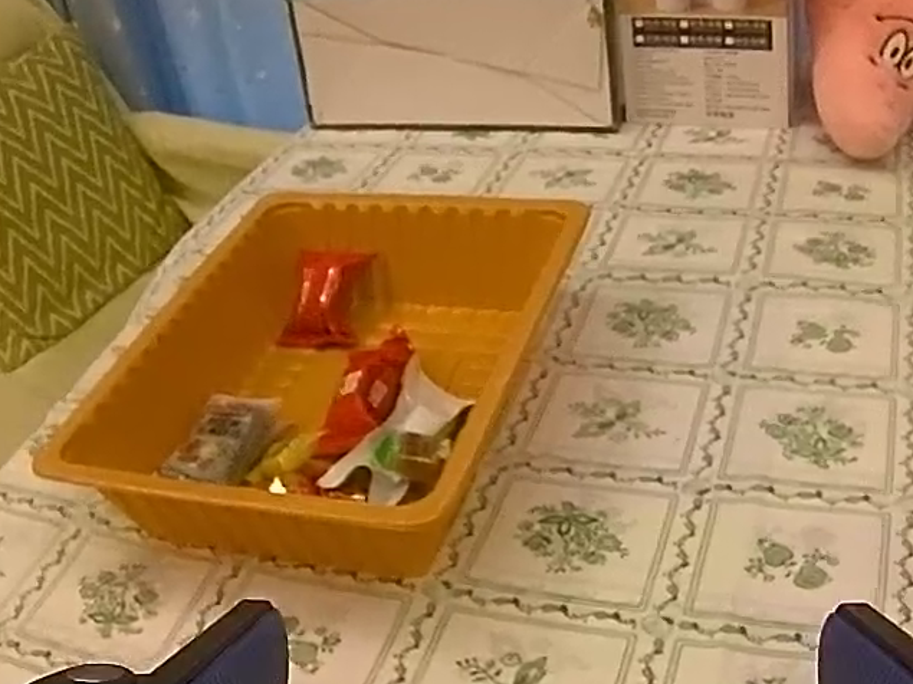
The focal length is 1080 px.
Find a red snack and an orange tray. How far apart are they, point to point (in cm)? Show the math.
Red snack: at (328, 273), depth ≈ 63.1 cm
Orange tray: at (465, 273), depth ≈ 64.3 cm
Gap across the image ≈ 8.1 cm
Depth gap = 64.3 - 63.1 = 1.2 cm
Distance = √(gap across the image² + depth gap²) = √(8.1² + 1.2²) = 8.2 cm
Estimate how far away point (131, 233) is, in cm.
141.1
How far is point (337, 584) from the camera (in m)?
0.477
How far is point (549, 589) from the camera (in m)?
0.465
